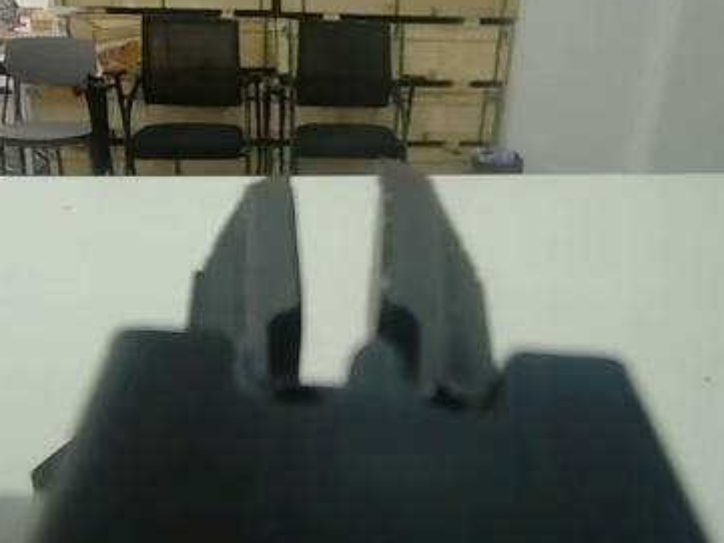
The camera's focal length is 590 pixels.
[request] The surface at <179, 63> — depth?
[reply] around 236.8 cm
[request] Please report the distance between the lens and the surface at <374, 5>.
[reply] around 267.5 cm
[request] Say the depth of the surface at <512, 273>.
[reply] around 43.1 cm
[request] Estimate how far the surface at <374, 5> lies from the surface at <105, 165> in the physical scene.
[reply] around 140.9 cm
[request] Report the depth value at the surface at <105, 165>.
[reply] around 224.9 cm
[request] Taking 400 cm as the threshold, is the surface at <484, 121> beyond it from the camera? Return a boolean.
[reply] false
